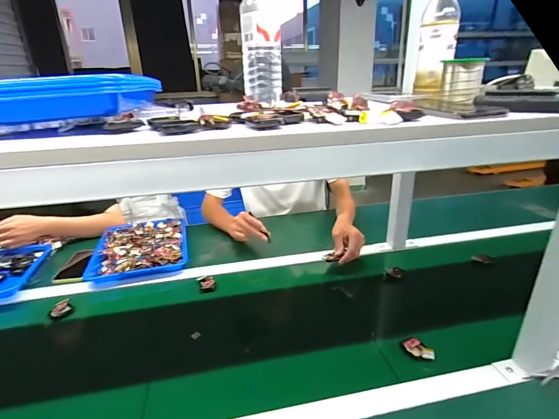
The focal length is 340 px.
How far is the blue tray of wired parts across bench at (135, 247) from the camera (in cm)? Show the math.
Edge pixels: (83, 272), (188, 255)
Actual size ~ 31.0 cm
Size in the image = sqrt((188 - 83)**2 + (272 - 255)**2) = 106 px
Depth = focal length * actual size / size in the image = 340 * 31.0 / 106 = 99.4 cm
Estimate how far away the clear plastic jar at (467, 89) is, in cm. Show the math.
Edge pixels: (464, 58), (464, 114)
Actual size ~ 9.1 cm
Size in the image = 114 - 58 = 56 px
Depth = focal length * actual size / size in the image = 340 * 9.1 / 56 = 55.2 cm
